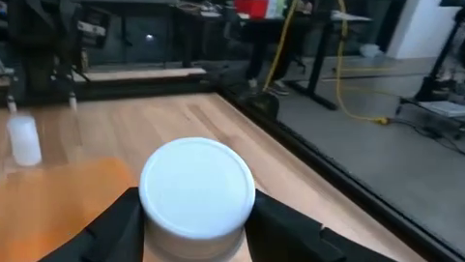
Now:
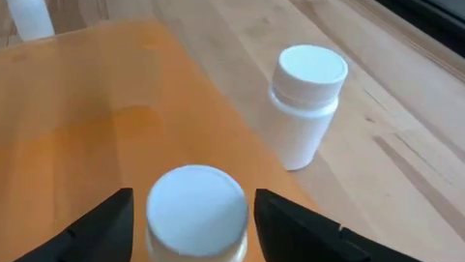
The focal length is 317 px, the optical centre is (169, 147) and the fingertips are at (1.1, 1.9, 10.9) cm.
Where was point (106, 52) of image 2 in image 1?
[85, 179]
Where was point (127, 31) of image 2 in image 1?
[100, 166]
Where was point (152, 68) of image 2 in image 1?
[115, 189]
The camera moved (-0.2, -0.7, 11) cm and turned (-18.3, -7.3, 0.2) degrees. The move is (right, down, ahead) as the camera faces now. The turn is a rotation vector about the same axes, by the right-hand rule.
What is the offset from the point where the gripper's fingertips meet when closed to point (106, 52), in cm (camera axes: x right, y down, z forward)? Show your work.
Same point in image 1: (85, 179)
Lens distortion: small
Corrected for the turn = (85, 179) rotated by (18.3, 7.3, -0.2) degrees = (126, 77)
Disparity in y = 77 - 52 = 25 px
Pixels from centre = 77 - 147 = -70 px
Depth = (focal length * move down - pixels from centre * move ahead) / disparity = (317 * (-0.7) - (-70) * 11) / 25 = (-221.9 - (-770)) / 25 = 548.1 / 25 = 21.9 cm
Right of the camera = (x - centre x) * depth / focal length = (106 - 169) * 21.9 / 317 = -4.4 cm
Down from the camera = (y - centre y) * depth / focal length = (52 - 147) * 21.9 / 317 = -6.6 cm
From the fingertips = (right, down, depth) - fingertips = (-4.4, -6.6, 21.9) - (1.1, 1.9, 10.9) = (-5.5, -8.5, 11.0) cm
Between the fingers? no
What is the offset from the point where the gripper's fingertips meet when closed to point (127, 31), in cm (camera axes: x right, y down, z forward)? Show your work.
Same point in image 1: (100, 166)
Lens distortion: small
Corrected for the turn = (100, 166) rotated by (18.3, 7.3, -0.2) degrees = (140, 64)
Disparity in y = 64 - 31 = 33 px
Pixels from centre = 64 - 147 = -83 px
Depth = (focal length * move down - pixels from centre * move ahead) / disparity = (317 * (-0.7) - (-83) * 11) / 33 = (-221.9 - (-913)) / 33 = 691.1 / 33 = 20.9 cm
Right of the camera = (x - centre x) * depth / focal length = (127 - 169) * 20.9 / 317 = -2.8 cm
Down from the camera = (y - centre y) * depth / focal length = (31 - 147) * 20.9 / 317 = -7.6 cm
From the fingertips = (right, down, depth) - fingertips = (-2.8, -7.6, 20.9) - (1.1, 1.9, 10.9) = (-3.9, -9.5, 10.0) cm
Between the fingers? no
